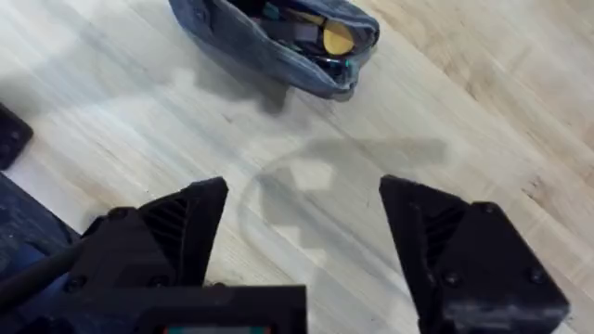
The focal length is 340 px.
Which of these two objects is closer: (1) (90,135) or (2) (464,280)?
(2) (464,280)

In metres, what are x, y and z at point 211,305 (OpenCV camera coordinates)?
(-0.025, 0.040, 0.095)

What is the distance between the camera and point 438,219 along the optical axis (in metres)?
0.141

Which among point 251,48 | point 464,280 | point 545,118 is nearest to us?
point 464,280

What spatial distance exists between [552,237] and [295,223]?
1.056 feet

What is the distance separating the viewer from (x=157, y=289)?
0.332 ft

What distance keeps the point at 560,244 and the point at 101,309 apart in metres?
0.506

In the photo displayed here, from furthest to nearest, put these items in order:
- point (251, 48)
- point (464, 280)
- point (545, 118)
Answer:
point (545, 118) > point (251, 48) > point (464, 280)

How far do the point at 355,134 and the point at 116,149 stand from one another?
11.83 inches

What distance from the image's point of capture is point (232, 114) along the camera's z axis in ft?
1.376

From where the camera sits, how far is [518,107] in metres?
0.409

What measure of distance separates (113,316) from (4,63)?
0.482 m

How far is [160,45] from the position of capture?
16.28 inches

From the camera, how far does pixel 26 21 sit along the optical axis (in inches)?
16.31

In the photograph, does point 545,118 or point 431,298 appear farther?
point 545,118

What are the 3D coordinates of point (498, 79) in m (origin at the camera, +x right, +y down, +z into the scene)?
(0.237, -0.100, 0.407)

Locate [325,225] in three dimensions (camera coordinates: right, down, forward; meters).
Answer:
(0.030, 0.081, 0.430)

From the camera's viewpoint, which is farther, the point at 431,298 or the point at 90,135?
the point at 90,135

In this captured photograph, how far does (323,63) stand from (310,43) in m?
0.027

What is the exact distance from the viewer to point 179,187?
43.1cm

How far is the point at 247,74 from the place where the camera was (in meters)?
0.414

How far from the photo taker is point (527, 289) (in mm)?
105

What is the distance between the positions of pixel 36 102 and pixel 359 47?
402 mm
